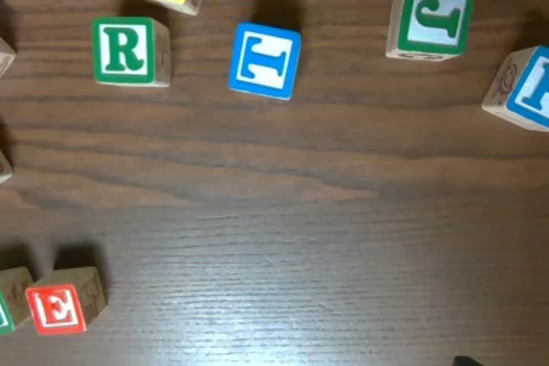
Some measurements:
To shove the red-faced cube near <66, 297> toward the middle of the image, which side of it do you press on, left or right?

left

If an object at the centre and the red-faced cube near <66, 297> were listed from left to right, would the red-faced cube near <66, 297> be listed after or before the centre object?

before

